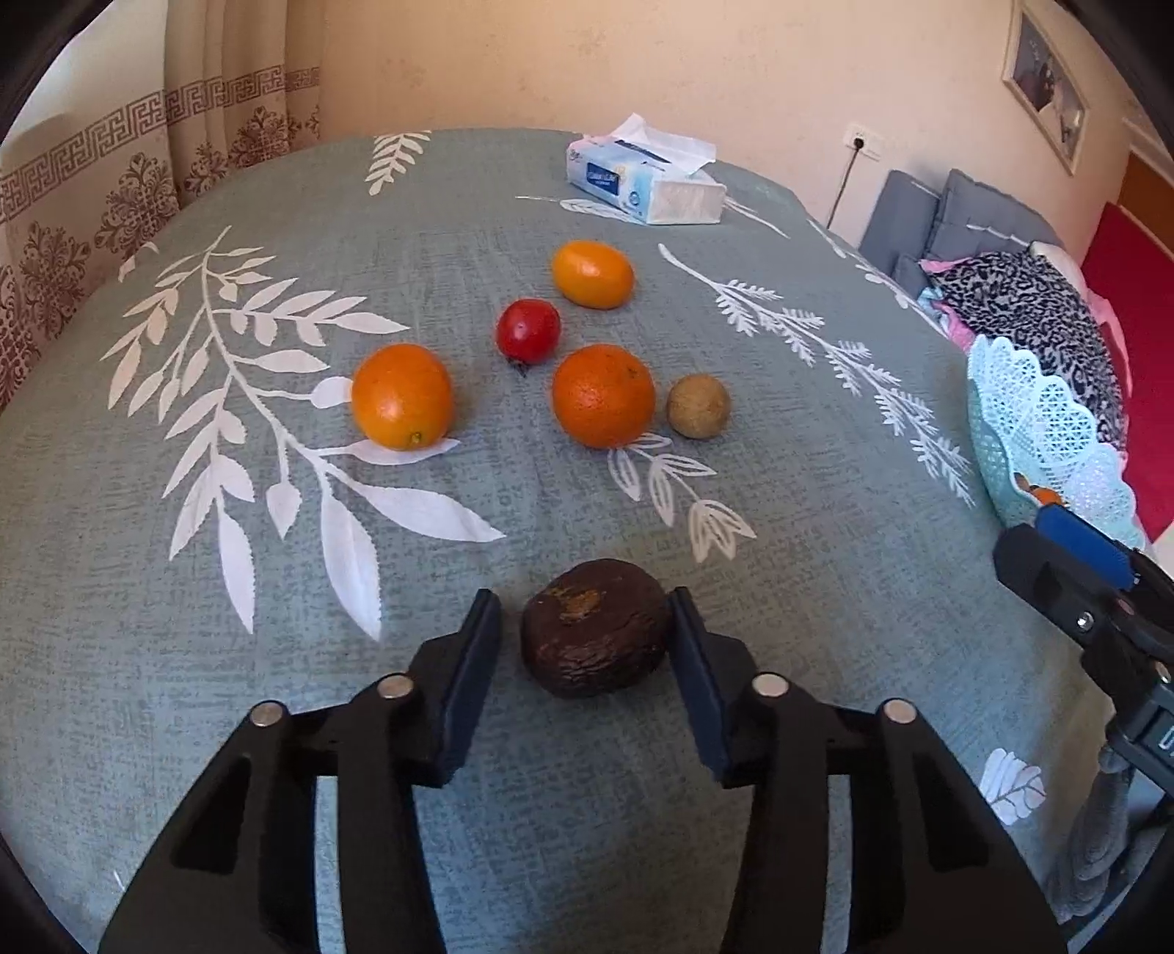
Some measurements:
Prompt: How broad is the dark brown wrinkled fruit seen at (593, 627)? A rough figure will do. Use a full sentence.
Response: The width across the dark brown wrinkled fruit seen at (593, 627) works out to 4 cm.

Prompt: Which of these is closer to the viewer: the red tomato-like fruit seen at (529, 331) or the smaller yellow-orange citrus? Use a full sentence.
Response: Weighing the red tomato-like fruit seen at (529, 331) against the smaller yellow-orange citrus for camera distance, the nearer is the red tomato-like fruit.

Prompt: Before I do anything, I need to know how wide the red tomato-like fruit seen at (529, 331) is. A rough figure will do. Use a full sentence.
Response: In reality, the red tomato-like fruit seen at (529, 331) is 3 cm wide.

Prompt: From this vantage point, how far off is the bench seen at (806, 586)? A rough figure will do. Use a full sentence.
Response: The distance between the camera and the bench comes out to 15 cm.

Prompt: Identify the one closer to the camera: the dark brown wrinkled fruit seen at (593, 627) or the tan round fruit seen at (698, 406). Use a full sentence.
Response: Comparing the dark brown wrinkled fruit seen at (593, 627) and the tan round fruit seen at (698, 406), the smaller distance from the camera belongs to the dark brown wrinkled fruit.

